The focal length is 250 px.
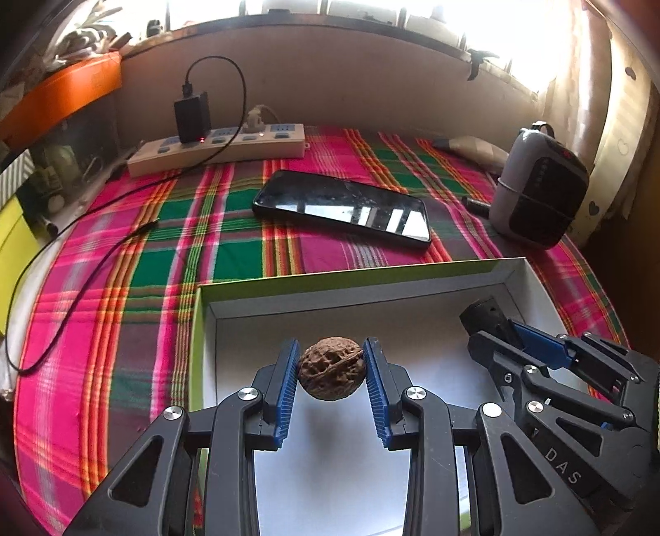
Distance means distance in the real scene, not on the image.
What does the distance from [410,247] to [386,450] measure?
0.157 meters

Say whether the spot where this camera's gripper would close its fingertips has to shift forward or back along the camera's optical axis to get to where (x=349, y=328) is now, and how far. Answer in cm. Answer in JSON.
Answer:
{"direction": "forward", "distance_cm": 2.4}

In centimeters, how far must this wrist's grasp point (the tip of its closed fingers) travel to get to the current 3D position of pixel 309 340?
2.0

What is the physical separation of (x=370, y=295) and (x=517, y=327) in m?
0.101

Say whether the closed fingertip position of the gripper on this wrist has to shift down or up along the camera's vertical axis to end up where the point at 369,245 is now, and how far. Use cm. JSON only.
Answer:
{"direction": "up", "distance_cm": 6.3}

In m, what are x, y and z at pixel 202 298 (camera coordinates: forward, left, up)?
(0.124, 0.068, -0.010)

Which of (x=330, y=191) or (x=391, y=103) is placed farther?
(x=391, y=103)

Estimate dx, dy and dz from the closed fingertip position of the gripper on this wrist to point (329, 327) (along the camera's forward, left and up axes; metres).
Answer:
(0.023, 0.000, 0.006)

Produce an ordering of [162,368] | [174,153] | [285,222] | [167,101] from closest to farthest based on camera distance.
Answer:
[162,368] < [285,222] < [174,153] < [167,101]

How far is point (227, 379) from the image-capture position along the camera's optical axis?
126mm

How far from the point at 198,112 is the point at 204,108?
0.016 m

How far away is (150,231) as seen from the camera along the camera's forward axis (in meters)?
0.192

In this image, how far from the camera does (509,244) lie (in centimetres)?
23.6

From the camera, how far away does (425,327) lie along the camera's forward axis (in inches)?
6.30

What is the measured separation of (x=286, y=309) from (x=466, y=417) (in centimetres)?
11.6

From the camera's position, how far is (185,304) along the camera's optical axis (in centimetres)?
15.4

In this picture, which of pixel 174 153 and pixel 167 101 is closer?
pixel 174 153

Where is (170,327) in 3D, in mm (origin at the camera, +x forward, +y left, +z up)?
(142, 105, -31)

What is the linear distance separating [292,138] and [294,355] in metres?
0.273

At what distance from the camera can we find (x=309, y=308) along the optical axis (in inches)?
6.18

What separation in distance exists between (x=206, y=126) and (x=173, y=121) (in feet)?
0.497

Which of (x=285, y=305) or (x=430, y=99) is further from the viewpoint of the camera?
(x=430, y=99)

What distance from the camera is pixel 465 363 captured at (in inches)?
5.73

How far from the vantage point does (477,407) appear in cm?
12.7

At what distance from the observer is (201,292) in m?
0.123

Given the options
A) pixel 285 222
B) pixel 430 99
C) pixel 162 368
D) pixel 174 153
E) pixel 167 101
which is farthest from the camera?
pixel 430 99

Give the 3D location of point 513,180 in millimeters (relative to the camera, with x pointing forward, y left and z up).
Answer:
(194, -187, 102)
